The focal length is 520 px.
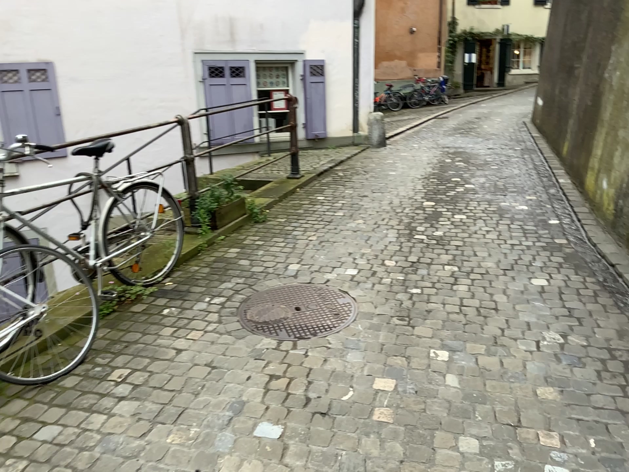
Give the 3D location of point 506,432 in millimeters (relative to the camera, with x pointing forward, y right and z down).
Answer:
(2035, 766, 764)

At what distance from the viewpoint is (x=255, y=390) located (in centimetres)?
235

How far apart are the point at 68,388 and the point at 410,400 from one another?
1.56 m

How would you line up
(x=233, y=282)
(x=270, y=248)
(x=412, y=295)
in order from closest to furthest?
(x=412, y=295) → (x=233, y=282) → (x=270, y=248)

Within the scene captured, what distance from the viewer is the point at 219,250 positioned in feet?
13.1

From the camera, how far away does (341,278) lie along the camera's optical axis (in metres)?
3.46

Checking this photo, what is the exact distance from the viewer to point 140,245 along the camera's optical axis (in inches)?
136

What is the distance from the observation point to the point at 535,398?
2219 millimetres

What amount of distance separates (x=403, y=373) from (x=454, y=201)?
9.10 feet

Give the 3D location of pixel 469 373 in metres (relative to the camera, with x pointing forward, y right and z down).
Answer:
(2.40, 0.73, 0.63)

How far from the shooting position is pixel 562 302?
118 inches

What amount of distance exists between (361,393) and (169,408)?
83 cm

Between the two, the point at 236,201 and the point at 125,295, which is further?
the point at 236,201

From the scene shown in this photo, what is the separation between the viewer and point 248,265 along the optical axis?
3.71 meters

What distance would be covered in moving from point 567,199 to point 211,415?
384 centimetres

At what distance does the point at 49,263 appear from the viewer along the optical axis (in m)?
2.80

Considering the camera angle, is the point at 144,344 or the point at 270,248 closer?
the point at 144,344

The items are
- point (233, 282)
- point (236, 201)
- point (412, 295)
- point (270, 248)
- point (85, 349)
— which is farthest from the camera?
point (236, 201)

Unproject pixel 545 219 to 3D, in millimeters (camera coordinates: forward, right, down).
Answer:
(4273, 1930, -142)

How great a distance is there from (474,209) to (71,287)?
3.29 m

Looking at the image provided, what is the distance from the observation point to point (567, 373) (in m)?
2.37

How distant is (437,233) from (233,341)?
2.04 metres
